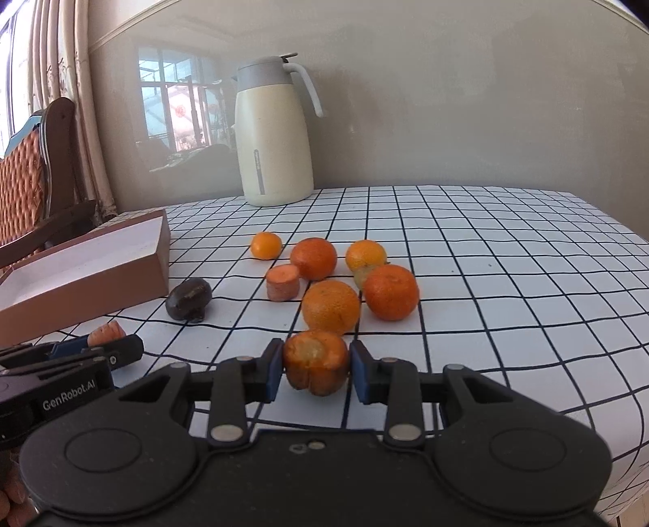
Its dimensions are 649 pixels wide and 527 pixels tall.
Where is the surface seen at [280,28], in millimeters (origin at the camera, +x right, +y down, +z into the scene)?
(-76, -514, 470)

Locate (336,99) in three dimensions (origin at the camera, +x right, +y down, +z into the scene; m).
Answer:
(0.038, -0.352, 0.530)

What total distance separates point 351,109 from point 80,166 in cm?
75.8

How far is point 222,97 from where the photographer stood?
564mm

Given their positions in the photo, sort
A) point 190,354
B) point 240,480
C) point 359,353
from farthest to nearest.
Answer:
1. point 190,354
2. point 359,353
3. point 240,480

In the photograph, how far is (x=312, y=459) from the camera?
1.96 inches

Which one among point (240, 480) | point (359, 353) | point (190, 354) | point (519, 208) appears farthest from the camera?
point (519, 208)

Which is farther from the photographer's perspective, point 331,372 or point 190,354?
point 190,354

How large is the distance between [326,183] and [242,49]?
1.185 feet

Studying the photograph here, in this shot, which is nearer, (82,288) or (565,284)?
(565,284)

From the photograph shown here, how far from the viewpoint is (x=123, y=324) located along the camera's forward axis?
243 millimetres

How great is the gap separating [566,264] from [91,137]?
104.8cm

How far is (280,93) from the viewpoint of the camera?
43.8 centimetres

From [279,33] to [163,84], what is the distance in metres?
0.312

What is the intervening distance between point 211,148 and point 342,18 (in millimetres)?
413

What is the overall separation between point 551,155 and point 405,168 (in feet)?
1.155

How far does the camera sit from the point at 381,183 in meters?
0.595

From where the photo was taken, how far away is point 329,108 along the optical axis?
0.542m

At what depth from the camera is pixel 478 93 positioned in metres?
0.462

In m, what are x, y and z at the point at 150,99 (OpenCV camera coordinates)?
(-0.422, -0.447, 0.583)

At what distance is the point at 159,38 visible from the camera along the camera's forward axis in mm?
499

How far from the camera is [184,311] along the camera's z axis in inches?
8.84

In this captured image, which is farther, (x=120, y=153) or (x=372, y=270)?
(x=120, y=153)
